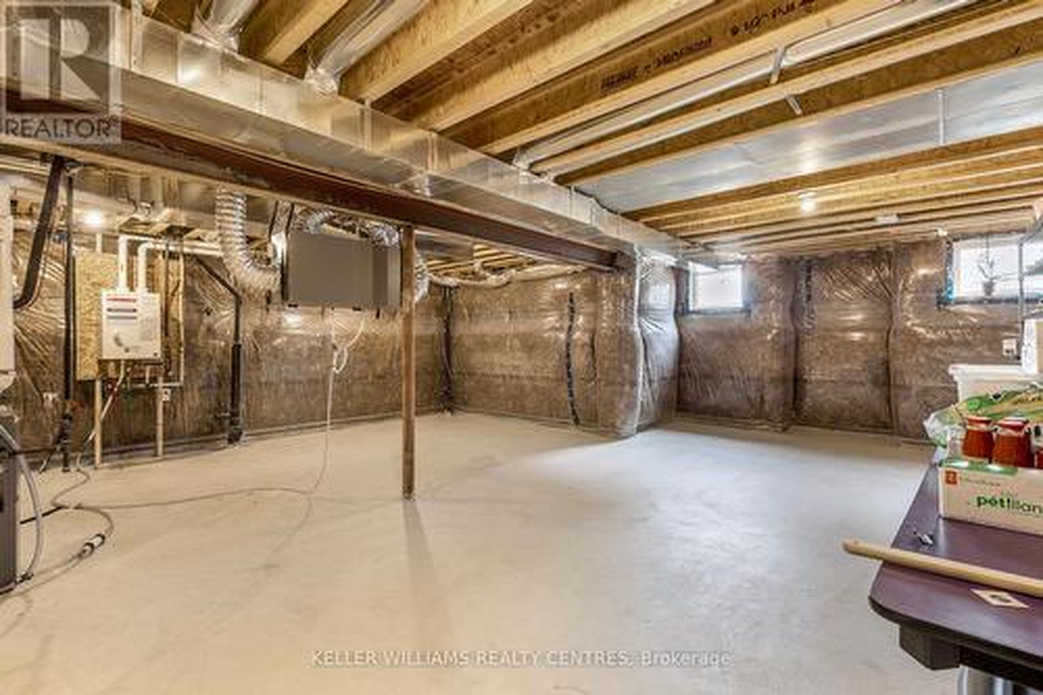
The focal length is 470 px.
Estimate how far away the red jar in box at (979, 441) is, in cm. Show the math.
Endpoints: (977, 416), (977, 459)
Real size ~ 10.8 cm
Size in pixels = 459 - 416 = 43 px
Distance = focal length * real size / size in pixels = 470 * 10.8 / 43 = 118.0 cm
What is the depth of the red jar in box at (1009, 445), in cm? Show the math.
Endpoints: (1012, 417), (1012, 466)
Real size ~ 11.4 cm
Size in pixels = 466 - 417 = 49 px
Distance = focal length * real size / size in pixels = 470 * 11.4 / 49 = 109.3 cm
